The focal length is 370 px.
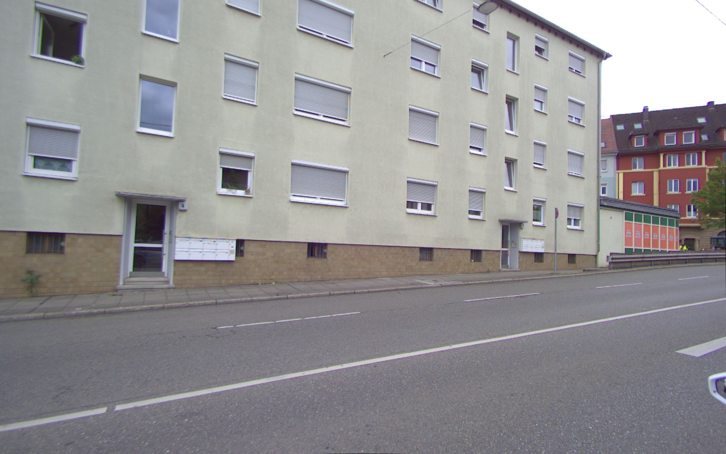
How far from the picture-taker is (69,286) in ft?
31.9

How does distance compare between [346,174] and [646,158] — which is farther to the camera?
[646,158]

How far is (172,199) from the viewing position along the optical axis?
10.9 metres

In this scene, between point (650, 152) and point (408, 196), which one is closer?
point (408, 196)

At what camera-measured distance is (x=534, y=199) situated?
19.6m

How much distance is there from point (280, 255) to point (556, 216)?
15.4 meters

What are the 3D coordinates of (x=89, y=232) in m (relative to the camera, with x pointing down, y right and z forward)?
(0.06, -7.39, 9.97)

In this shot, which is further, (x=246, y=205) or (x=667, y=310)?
(x=246, y=205)

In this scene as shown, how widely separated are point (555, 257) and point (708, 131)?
5013 cm

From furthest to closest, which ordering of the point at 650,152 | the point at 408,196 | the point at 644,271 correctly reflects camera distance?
1. the point at 650,152
2. the point at 644,271
3. the point at 408,196

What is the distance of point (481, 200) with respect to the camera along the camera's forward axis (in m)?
17.6

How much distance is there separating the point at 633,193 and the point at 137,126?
61585 mm

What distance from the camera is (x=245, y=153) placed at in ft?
39.5

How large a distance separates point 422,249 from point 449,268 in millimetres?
1643

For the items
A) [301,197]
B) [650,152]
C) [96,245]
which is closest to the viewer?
[96,245]

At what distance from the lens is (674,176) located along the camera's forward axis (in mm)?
50659

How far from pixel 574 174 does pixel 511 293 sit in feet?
47.2

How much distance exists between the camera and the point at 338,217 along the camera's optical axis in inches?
538

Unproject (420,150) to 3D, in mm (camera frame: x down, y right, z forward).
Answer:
(-3206, 2286, 15666)

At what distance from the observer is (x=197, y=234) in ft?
36.9

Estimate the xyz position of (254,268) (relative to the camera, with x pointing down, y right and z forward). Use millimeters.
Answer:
(1215, -3626, 12150)

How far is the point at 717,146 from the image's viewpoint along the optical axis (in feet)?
162

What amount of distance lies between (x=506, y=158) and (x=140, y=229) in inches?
639
